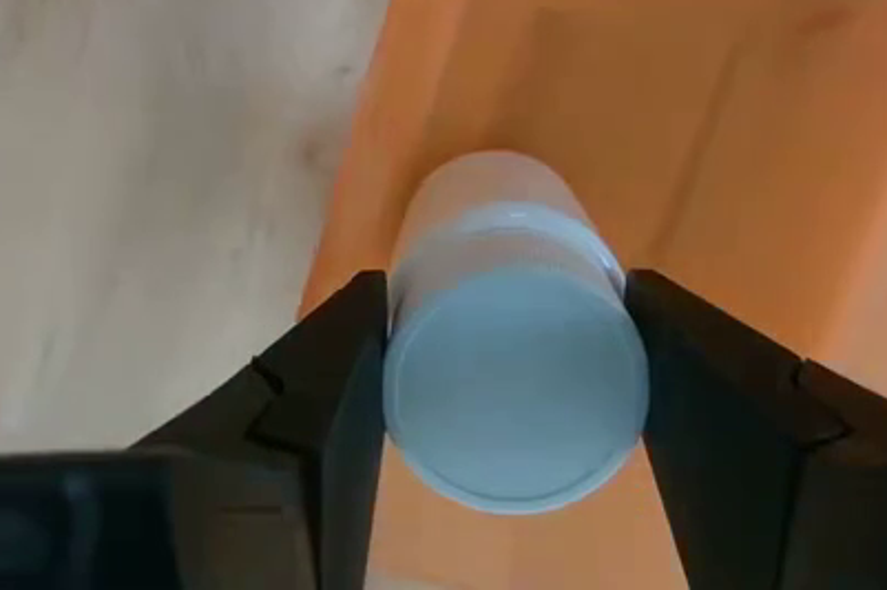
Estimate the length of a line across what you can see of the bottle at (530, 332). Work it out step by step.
Real size ≈ 2.9 cm
Edge pixels: (388, 332), (635, 332)
Apparent size = 635 − 388 = 247 px
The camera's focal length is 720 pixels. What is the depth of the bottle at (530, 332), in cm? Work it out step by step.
Distance = focal length × real size ÷ apparent size = 720 × 2.9 ÷ 247 = 8.5 cm
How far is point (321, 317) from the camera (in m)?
0.087
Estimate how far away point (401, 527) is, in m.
0.178
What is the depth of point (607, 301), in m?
0.085
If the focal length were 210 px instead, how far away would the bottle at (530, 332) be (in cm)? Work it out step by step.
Distance = focal length × real size ÷ apparent size = 210 × 2.9 ÷ 247 = 2.5 cm
